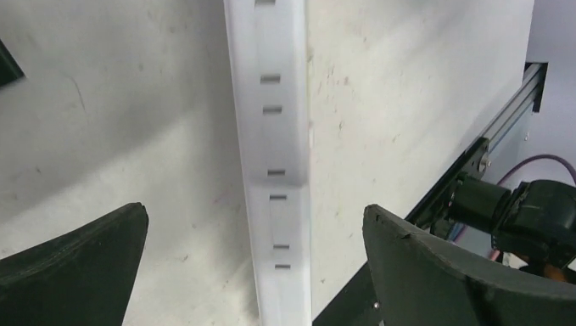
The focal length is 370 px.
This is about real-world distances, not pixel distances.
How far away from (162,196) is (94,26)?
91 mm

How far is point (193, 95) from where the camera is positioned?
0.195 metres

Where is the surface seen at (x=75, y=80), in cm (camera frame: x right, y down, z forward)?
(-9.2, -3.6, 15.3)

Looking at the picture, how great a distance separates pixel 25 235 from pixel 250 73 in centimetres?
12.3

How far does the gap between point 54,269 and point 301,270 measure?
0.438 feet

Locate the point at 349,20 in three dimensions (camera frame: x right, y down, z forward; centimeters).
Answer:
(4.3, -10.1, 26.5)

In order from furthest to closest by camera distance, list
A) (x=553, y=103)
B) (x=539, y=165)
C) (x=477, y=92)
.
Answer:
(x=539, y=165) → (x=553, y=103) → (x=477, y=92)

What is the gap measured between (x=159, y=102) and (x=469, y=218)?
420 millimetres

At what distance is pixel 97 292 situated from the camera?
0.104m

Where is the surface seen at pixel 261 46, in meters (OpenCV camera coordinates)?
(-0.011, -0.046, 0.145)

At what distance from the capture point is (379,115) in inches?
12.97

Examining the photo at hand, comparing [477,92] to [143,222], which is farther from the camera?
[477,92]

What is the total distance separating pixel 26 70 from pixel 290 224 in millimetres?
132

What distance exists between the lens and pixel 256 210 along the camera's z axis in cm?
18.0

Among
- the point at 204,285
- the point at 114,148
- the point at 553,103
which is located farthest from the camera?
the point at 553,103

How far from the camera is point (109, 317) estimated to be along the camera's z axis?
111mm

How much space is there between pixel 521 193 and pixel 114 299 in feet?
1.526

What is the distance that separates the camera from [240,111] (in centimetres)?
15.8

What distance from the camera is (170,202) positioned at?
0.204m

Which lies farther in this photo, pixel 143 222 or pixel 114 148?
pixel 114 148

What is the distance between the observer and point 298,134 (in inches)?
6.39

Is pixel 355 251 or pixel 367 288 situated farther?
pixel 367 288

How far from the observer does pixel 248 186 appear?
174 mm
